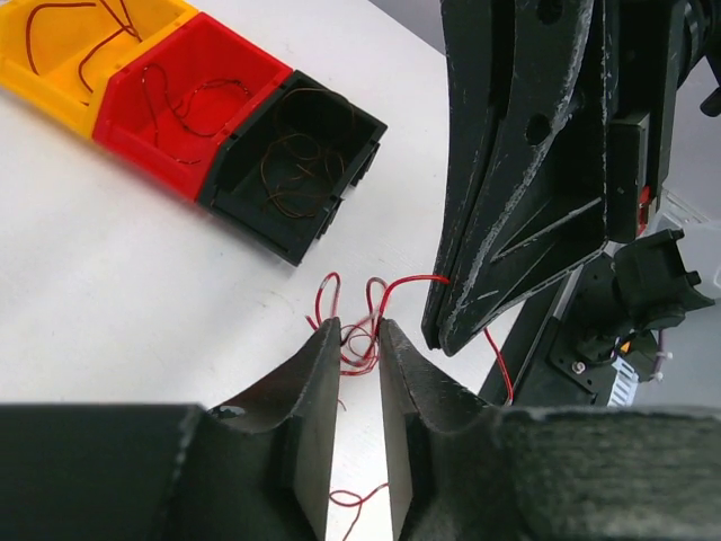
Input: How much jaw opening does the red plastic bin at [174, 106] require, in cm? Roughly is fine. Just the number.
Output: 12
Input: Set the gripper width for the black plastic bin at [282, 174]: how wide is it, in cm? Roughly is fine. Just the number.
Output: 12
Input: distance camera the red plastic bin at [174, 106]
(in cm) Roughly is fine. Just the number.
Output: 49
Input: What depth does the camera see the yellow plastic bin at [63, 47] at, in cm? Roughly is fine. Just the number.
Output: 47
